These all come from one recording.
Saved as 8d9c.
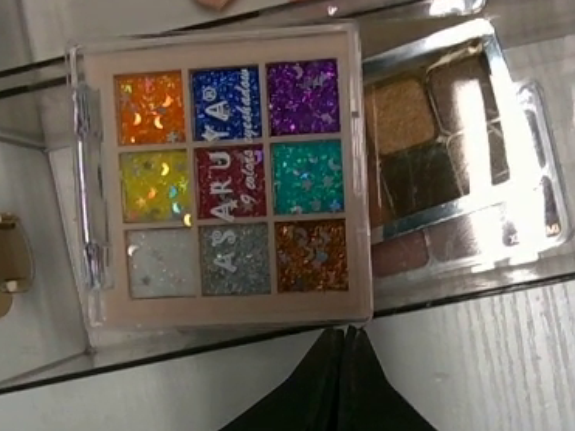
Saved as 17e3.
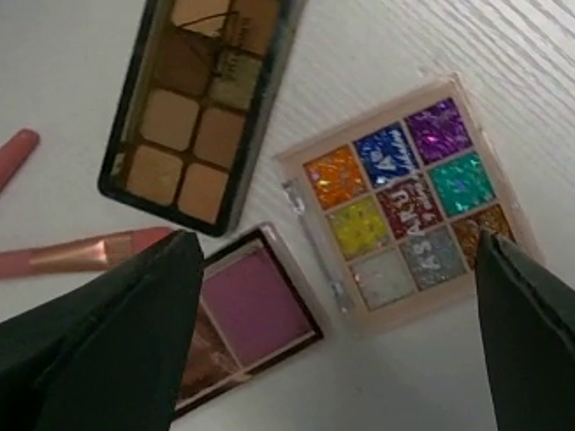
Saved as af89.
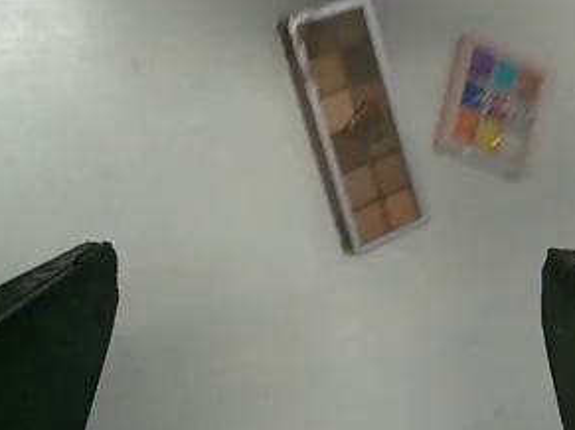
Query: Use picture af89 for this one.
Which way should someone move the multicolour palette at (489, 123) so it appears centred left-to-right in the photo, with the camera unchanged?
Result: left
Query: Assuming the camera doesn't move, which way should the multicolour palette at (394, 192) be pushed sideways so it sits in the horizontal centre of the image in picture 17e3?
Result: left
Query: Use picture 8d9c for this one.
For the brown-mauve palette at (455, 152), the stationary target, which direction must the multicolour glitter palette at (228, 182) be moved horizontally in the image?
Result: right
